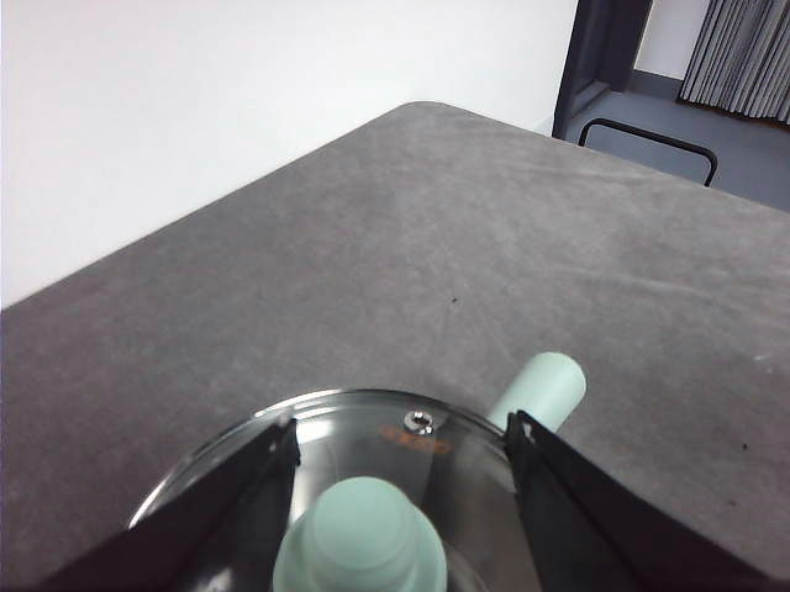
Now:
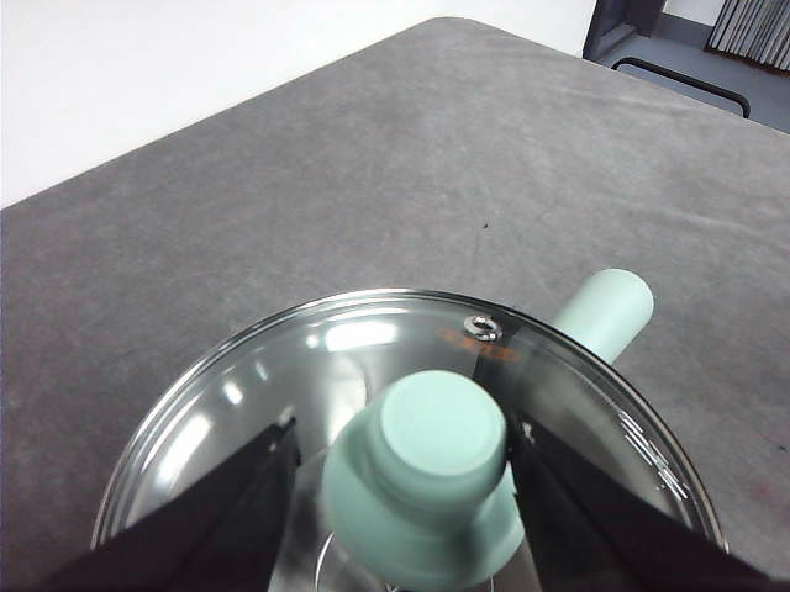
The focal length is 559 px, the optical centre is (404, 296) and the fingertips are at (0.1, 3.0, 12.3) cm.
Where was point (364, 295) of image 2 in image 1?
[324, 396]
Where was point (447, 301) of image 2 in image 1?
[392, 398]
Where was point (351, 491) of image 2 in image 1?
[298, 583]
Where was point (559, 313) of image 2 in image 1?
[505, 393]
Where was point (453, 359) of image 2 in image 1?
[394, 453]
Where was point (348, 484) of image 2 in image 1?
[294, 574]
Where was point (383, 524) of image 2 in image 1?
out of view
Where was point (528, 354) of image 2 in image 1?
[460, 444]
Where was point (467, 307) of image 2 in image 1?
[408, 403]
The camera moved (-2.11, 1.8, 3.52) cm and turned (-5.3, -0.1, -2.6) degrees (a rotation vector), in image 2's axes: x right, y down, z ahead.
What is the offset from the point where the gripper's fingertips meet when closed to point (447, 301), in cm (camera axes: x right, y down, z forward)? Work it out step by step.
Same point in image 1: (392, 398)
Lens distortion: small
With the camera's turn undone = (392, 398) rotated by (5.3, 0.1, 2.6) degrees = (390, 345)
Shift in x = 390 − 447 = -57 px
Pixels from centre = 390 − 404 = -14 px
Depth = (focal length × move right − pixels from centre × move ahead) ÷ shift = (559 × (-2.11) − (-14) × 3.52) ÷ (-57) = (-1179.49 − (-49.28)) ÷ (-57) = -1130.21 ÷ (-57) = 19.8 cm
Right of the camera = (x − centre x) × depth ÷ focal length = (447 − 404) × 19.8 ÷ 559 = 1.5 cm
Down from the camera = (y − centre y) × depth ÷ focal length = (301 − 296) × 19.8 ÷ 559 = 0.2 cm
Offset = (right, down, depth) − fingertips = (1.5, 0.2, 19.8) − (0.1, 3.0, 12.3) = (1.4, -2.8, 7.5) cm
Between the fingers? no
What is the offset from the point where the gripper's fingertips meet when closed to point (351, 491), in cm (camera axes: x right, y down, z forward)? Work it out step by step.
Same point in image 1: (298, 583)
Lens distortion: small
With the camera's turn undone = (298, 583) rotated by (5.3, 0.1, 2.6) degrees = (292, 516)
Shift in x = 292 − 351 = -59 px
Pixels from centre = 292 − 404 = -112 px
Depth = (focal length × move right − pixels from centre × move ahead) ÷ shift = (559 × (-2.11) − (-112) × 3.52) ÷ (-59) = (-1179.49 − (-394.24)) ÷ (-59) = -785.25 ÷ (-59) = 13.3 cm
Right of the camera = (x − centre x) × depth ÷ focal length = (351 − 404) × 13.3 ÷ 559 = -1.3 cm
Down from the camera = (y − centre y) × depth ÷ focal length = (491 − 296) × 13.3 ÷ 559 = 4.6 cm
Offset = (right, down, depth) − fingertips = (-1.3, 4.6, 13.3) − (0.1, 3.0, 12.3) = (-1.4, 1.6, 1.0) cm
Between the fingers? no
